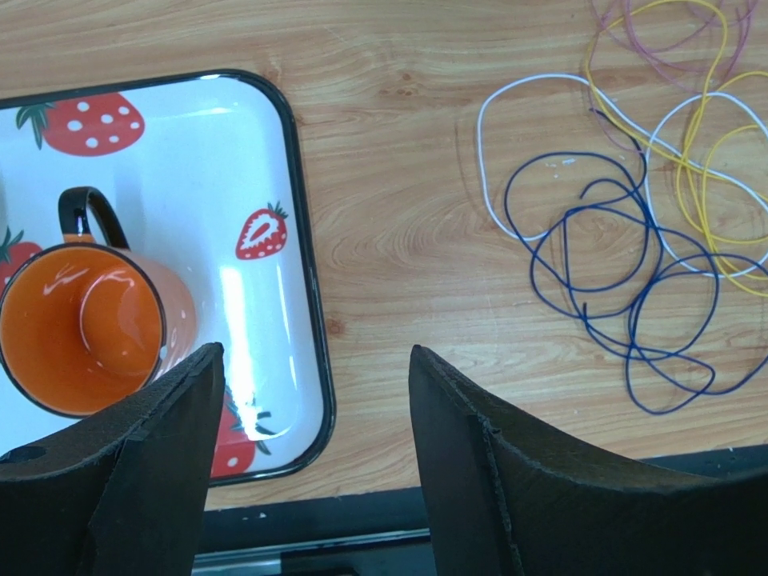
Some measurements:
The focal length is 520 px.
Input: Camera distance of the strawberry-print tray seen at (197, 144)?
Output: Approximately 0.345 meters
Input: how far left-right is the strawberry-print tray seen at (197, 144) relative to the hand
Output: 0.083 meters left
